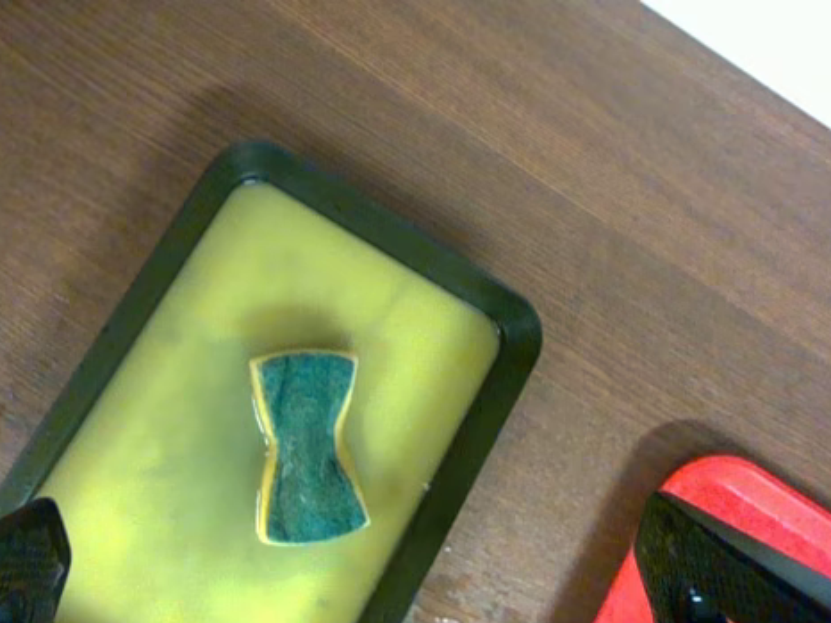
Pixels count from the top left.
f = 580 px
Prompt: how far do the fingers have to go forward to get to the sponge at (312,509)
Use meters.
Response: 0.139

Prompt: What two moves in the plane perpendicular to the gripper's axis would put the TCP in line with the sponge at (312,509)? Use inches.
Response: left by 0.8 / down by 5.1

